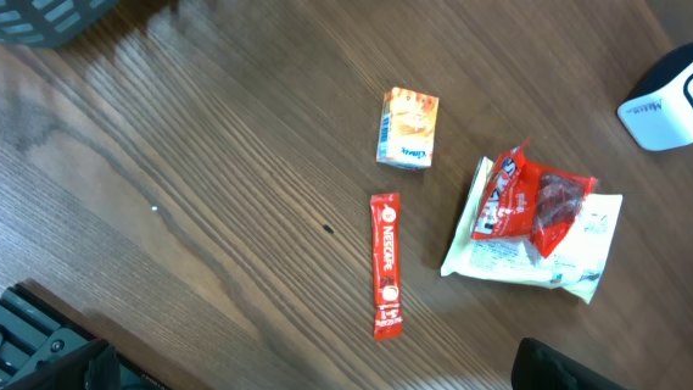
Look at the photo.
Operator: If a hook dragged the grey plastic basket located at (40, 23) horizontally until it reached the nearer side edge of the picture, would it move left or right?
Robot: Left.
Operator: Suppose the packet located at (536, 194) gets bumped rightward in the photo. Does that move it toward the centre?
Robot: No.
